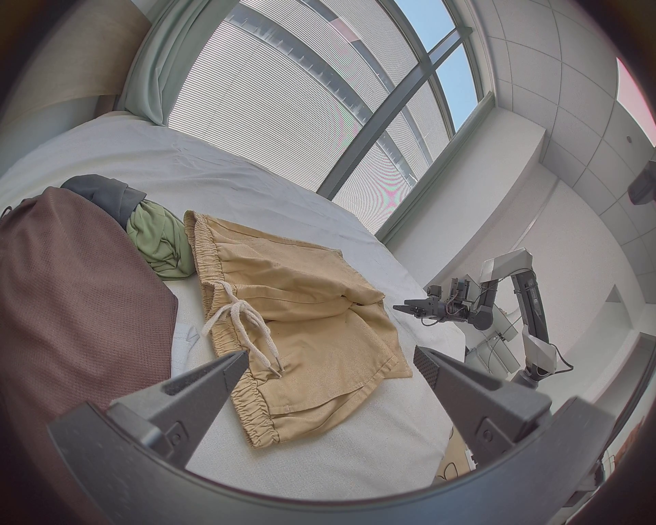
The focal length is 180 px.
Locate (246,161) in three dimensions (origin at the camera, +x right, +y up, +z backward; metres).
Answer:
(-0.457, 0.571, -0.856)

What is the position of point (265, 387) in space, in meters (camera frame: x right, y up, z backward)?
(-0.065, -0.132, -0.159)

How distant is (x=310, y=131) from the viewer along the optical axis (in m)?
1.103

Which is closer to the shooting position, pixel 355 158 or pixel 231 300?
pixel 231 300

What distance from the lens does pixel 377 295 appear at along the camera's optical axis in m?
0.459

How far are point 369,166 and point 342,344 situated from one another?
1.592 meters

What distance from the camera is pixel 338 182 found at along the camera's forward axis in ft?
4.680

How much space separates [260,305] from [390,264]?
0.962 metres

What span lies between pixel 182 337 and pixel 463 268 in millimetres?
2787

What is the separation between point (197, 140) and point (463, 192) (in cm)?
243.2

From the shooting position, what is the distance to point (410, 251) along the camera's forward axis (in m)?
2.012

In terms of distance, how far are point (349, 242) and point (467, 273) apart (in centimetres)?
218.4

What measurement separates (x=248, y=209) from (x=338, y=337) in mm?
398

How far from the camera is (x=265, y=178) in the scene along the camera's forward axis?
82.1 centimetres

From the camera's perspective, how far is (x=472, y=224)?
5.183ft

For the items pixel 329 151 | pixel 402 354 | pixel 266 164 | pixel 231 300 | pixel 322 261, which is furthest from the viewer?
pixel 329 151

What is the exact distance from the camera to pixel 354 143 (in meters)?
1.323

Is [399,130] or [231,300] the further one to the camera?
[399,130]

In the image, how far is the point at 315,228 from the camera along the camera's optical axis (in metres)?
0.685

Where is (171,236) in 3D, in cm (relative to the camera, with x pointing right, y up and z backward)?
(-21.2, 3.7, -18.9)

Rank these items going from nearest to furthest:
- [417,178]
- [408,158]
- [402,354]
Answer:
[402,354], [408,158], [417,178]

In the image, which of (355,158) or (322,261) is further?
(355,158)

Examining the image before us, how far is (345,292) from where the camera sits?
0.327 m
